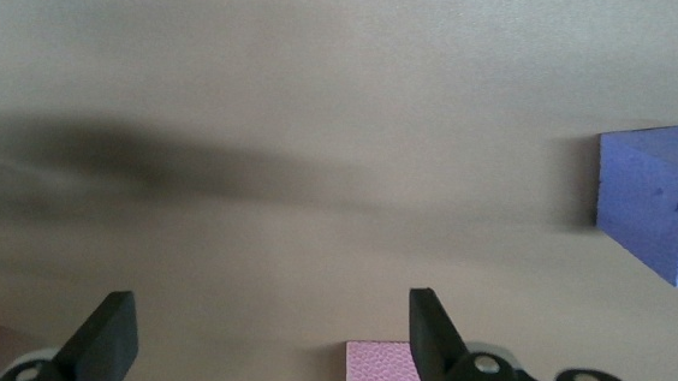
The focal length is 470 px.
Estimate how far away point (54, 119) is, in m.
0.264
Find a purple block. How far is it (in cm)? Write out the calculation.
Location: (642, 192)
Endpoints: (641, 130), (641, 260)
Apparent size = 260 - 130 = 130 px
True size ~ 6.9 cm
Distance from the camera = focal length * true size / apparent size = 470 * 6.9 / 130 = 24.9 cm
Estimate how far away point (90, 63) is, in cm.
25.5
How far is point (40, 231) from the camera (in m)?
0.283
